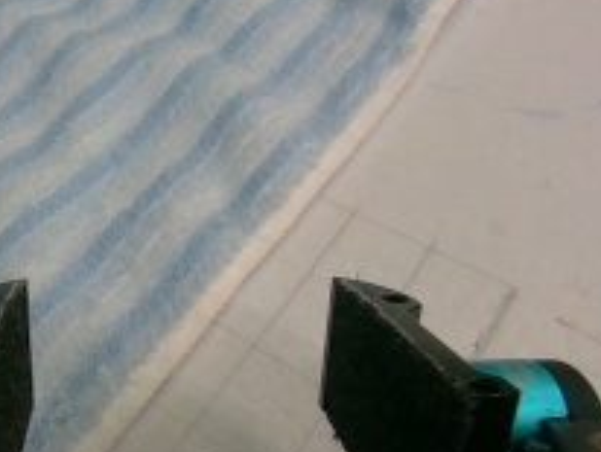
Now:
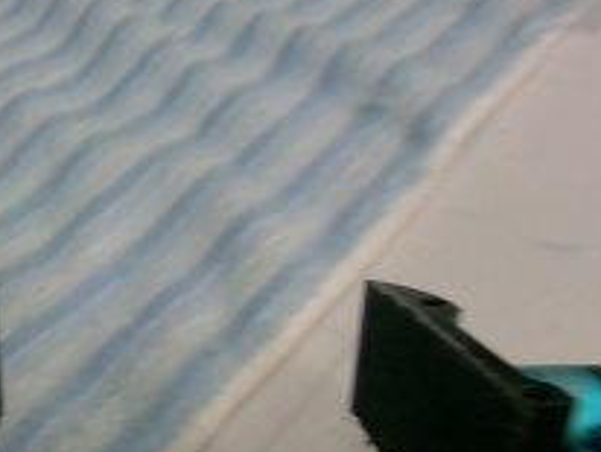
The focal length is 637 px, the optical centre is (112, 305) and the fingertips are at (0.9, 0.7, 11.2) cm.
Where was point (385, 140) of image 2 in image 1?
[369, 21]
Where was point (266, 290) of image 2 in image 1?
[267, 163]
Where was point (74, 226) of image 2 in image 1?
[64, 119]
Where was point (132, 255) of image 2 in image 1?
[128, 143]
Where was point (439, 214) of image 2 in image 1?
[426, 88]
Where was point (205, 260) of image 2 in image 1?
[202, 142]
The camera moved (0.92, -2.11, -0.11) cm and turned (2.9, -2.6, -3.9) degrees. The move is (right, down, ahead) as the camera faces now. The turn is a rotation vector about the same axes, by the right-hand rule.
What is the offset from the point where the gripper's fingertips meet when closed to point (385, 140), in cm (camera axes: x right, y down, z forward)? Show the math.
Same point in image 1: (369, 21)
Lens distortion: small
With the camera's turn undone = (369, 21) rotated by (-2.9, 2.6, 3.9) degrees = (415, 72)
Disparity in y = 72 − 140 = -68 px
Pixels from centre = 72 − 305 = -233 px
Depth = (focal length × move down − pixels from centre × move ahead) / disparity = (637 × (-2.11) − (-233) × (-0.11)) / (-68) = (-1344.07 − 25.63) / (-68) = -1369.7 / (-68) = 20.1 cm
Right of the camera = (x − centre x) × depth / focal length = (385 − 112) × 20.1 / 637 = 8.6 cm
Down from the camera = (y − centre y) × depth / focal length = (140 − 305) × 20.1 / 637 = -5.2 cm
From the fingertips = (right, down, depth) − fingertips = (8.6, -5.2, 20.1) − (0.9, 0.7, 11.2) = (7.7, -5.9, 8.9) cm
Between the fingers? no
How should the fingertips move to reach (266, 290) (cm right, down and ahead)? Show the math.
Same point in image 1: (267, 163)
Lens distortion: small
With the camera's turn undone = (267, 163) rotated by (-2.9, 2.6, 3.9) degrees = (305, 207)
Disparity in y = 207 − 290 = -83 px
Pixels from centre = 207 − 305 = -98 px
Depth = (focal length × move down − pixels from centre × move ahead) / disparity = (637 × (-2.11) − (-98) × (-0.11)) / (-83) = (-1344.07 − 10.78) / (-83) = -1354.85 / (-83) = 16.3 cm
Right of the camera = (x − centre x) × depth / focal length = (266 − 112) × 16.3 / 637 = 3.9 cm
Down from the camera = (y − centre y) × depth / focal length = (290 − 305) × 16.3 / 637 = -0.4 cm
From the fingertips = (right, down, depth) − fingertips = (3.9, -0.4, 16.3) − (0.9, 0.7, 11.2) = (3.0, -1.1, 5.1) cm
Between the fingers? no
